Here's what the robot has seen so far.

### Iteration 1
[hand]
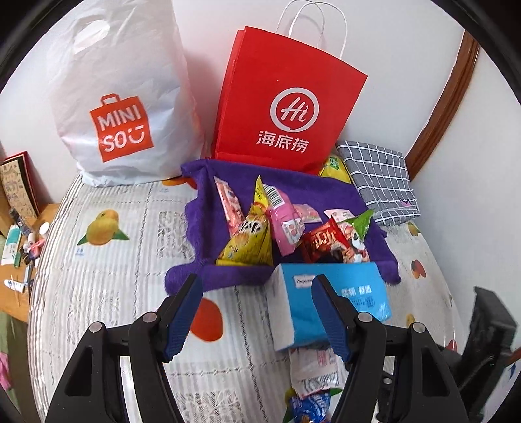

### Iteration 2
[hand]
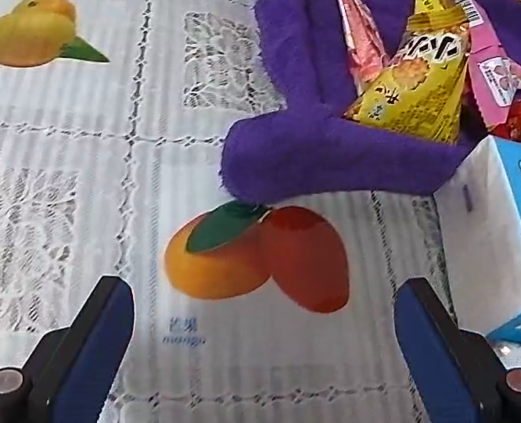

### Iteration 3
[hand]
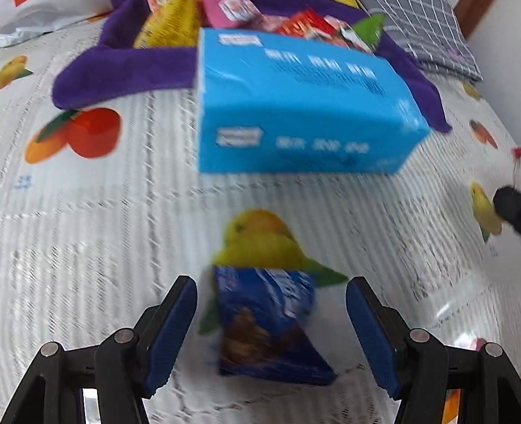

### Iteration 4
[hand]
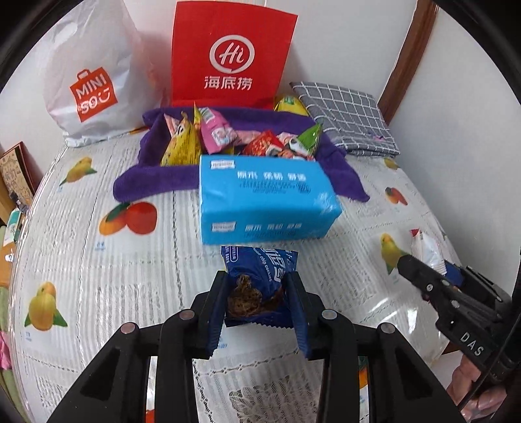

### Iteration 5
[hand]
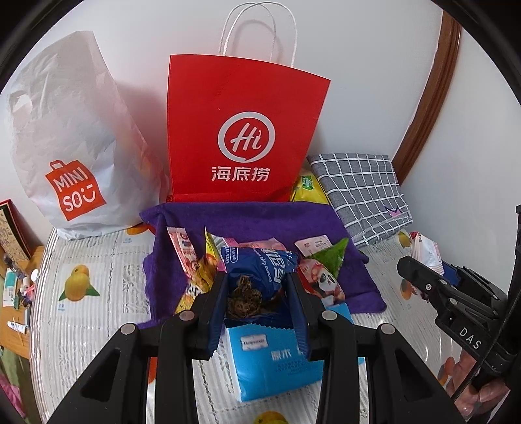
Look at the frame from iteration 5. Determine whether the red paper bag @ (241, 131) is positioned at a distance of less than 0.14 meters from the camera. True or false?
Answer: False
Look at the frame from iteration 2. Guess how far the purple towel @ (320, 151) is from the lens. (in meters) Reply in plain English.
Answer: Around 0.209 meters.
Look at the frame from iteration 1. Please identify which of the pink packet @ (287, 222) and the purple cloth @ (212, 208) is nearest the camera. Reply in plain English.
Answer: The pink packet is the nearer one.
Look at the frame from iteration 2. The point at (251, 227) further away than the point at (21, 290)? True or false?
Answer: True
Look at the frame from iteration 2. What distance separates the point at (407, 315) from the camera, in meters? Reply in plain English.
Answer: Looks like 0.109 meters.
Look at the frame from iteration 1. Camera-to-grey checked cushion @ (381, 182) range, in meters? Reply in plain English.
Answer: About 0.460 meters from the camera.
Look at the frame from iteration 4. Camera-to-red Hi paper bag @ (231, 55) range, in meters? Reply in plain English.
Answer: Somewhere near 0.269 meters.
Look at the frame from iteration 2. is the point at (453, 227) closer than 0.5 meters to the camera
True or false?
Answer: True
